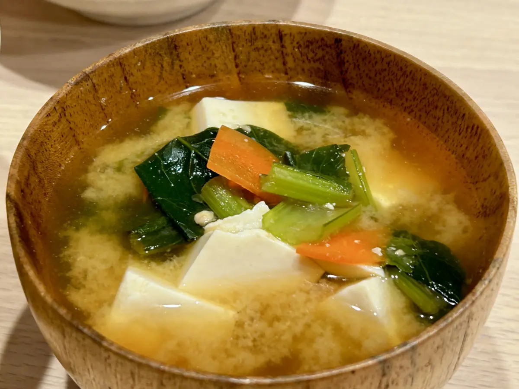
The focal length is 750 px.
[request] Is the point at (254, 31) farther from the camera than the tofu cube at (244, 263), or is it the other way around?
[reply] point at (254, 31)
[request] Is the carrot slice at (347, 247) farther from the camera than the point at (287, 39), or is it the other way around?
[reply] point at (287, 39)
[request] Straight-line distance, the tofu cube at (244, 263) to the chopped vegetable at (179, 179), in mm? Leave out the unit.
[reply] 29
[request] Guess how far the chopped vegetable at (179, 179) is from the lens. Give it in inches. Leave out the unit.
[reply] 7.1
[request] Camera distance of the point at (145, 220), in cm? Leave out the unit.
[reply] 17.6
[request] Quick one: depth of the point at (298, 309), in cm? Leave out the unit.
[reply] 16.1
